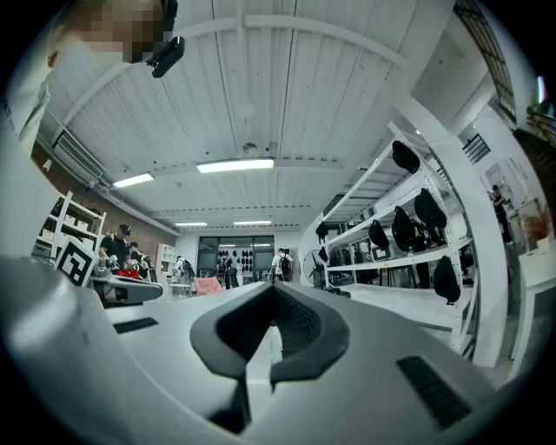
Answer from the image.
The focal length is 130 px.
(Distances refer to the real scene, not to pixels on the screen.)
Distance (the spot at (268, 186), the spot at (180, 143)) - 2.00 m
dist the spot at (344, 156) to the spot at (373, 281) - 2.70 m
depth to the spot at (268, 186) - 3.08 m
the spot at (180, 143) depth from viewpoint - 1.70 m
